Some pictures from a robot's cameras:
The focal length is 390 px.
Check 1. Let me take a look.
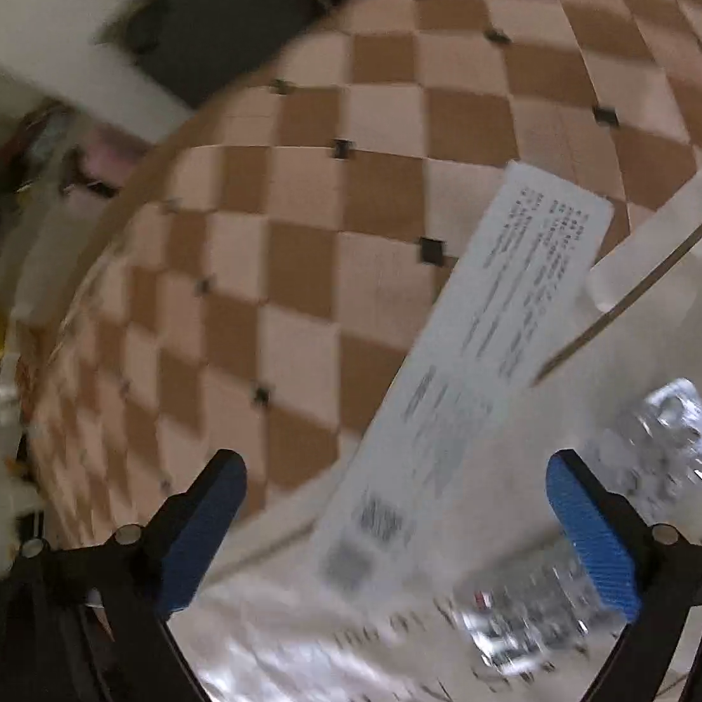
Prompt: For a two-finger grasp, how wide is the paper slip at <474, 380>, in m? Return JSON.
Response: {"result_m": 0.053}

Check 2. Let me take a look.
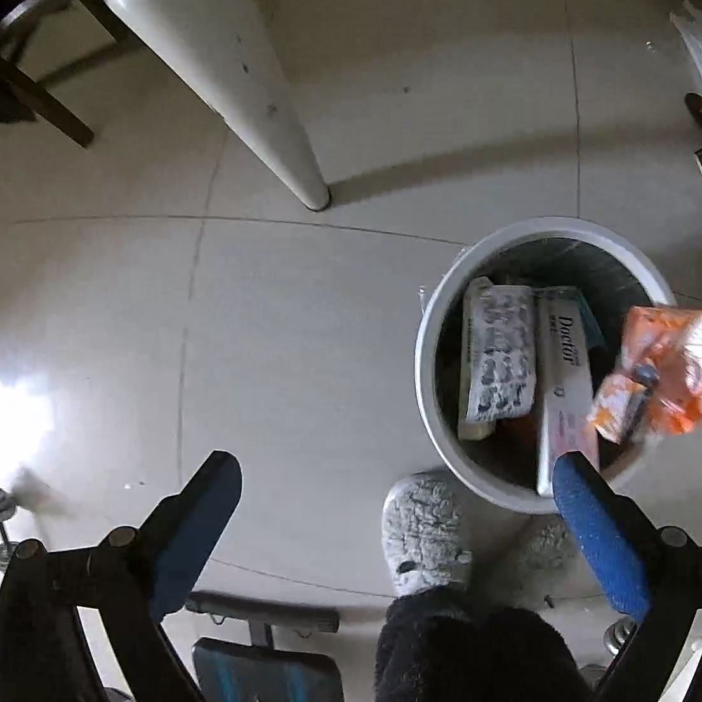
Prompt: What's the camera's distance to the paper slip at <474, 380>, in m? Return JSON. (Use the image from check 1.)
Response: {"result_m": 0.171}

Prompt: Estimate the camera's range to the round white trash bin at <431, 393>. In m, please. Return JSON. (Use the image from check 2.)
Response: {"result_m": 0.306}

